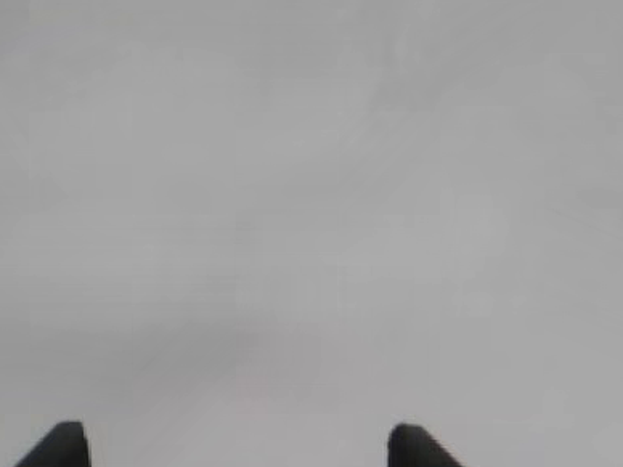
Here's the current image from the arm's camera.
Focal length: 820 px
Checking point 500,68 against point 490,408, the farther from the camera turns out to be point 500,68.
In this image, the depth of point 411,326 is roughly thirty-four centimetres.
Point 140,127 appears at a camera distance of thirty-nine centimetres.
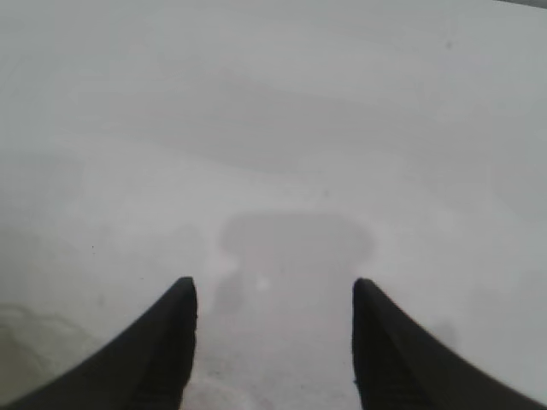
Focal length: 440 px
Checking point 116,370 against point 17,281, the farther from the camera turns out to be point 17,281.
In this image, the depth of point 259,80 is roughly twenty-three centimetres.
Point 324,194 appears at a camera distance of twenty-two centimetres.
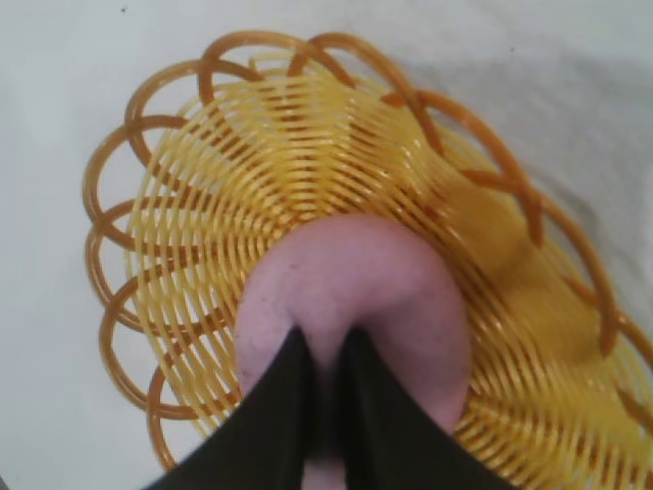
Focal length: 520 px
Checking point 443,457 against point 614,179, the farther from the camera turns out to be point 614,179.
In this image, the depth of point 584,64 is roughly fourteen centimetres.
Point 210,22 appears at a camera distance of seventeen centimetres.
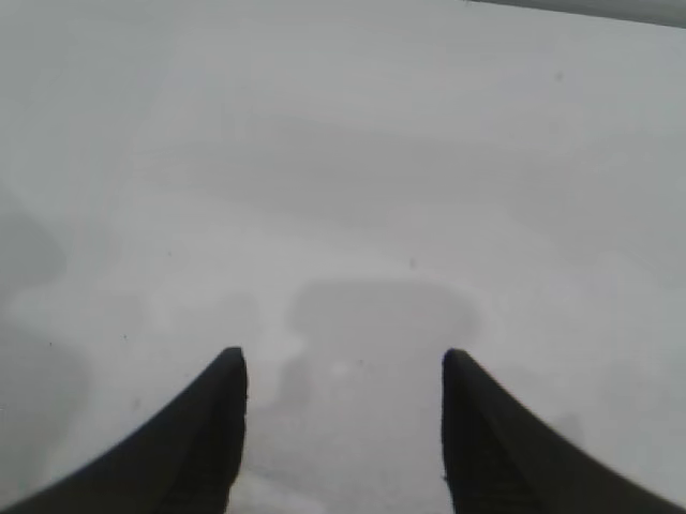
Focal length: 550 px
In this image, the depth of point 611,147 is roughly twenty-three centimetres.
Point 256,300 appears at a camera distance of twenty-three centimetres.
